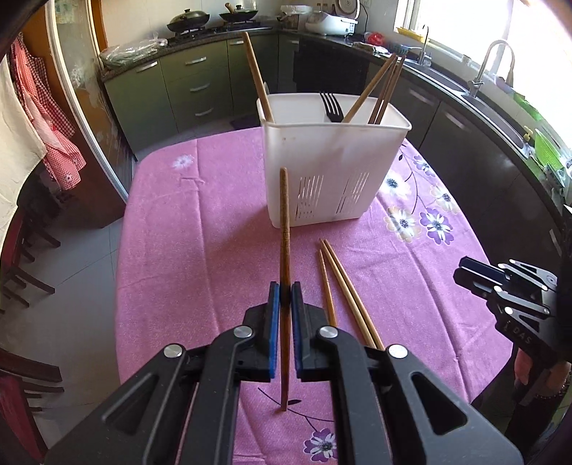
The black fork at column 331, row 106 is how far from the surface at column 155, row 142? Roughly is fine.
174 cm
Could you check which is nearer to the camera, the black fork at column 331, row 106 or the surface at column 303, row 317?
the surface at column 303, row 317
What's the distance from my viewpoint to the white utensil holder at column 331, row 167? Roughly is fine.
21 cm
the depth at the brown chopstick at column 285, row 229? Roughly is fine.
14 cm
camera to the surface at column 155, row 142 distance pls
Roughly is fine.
143 cm
